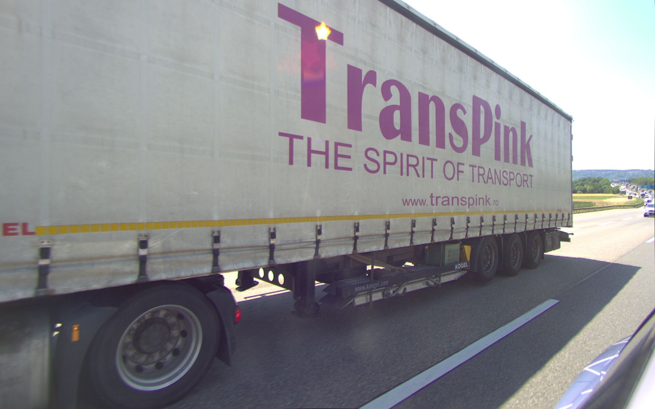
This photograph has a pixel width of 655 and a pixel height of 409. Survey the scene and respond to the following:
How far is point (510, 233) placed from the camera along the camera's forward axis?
7.12m

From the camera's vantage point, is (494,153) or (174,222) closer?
(174,222)

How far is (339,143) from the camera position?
367 cm

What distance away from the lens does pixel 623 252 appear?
10.4 m

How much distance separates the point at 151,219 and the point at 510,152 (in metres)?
6.76

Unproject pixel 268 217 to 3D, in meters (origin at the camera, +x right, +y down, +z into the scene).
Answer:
(-0.48, 0.14, 2.98)

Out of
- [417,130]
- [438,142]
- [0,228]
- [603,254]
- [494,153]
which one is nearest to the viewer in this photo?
[0,228]

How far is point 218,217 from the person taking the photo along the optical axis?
2673 millimetres

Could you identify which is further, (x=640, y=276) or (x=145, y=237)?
(x=640, y=276)

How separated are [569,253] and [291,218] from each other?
10.6m

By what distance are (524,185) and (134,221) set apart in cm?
746

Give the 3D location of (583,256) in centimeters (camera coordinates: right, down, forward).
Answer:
(726, 150, 945)

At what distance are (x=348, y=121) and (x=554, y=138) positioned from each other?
291 inches

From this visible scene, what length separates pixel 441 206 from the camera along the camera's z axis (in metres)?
5.00

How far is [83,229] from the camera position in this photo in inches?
84.3

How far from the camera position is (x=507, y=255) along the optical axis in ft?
22.2

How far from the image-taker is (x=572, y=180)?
31.9ft

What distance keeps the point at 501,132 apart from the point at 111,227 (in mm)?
6603

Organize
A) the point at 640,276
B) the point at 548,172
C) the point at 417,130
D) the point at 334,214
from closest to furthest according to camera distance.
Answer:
the point at 334,214 < the point at 417,130 < the point at 640,276 < the point at 548,172

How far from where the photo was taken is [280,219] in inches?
120

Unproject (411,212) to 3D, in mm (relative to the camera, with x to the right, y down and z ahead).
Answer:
(1186, 148, 4545)

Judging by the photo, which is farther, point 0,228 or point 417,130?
point 417,130

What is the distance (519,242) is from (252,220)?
658 centimetres
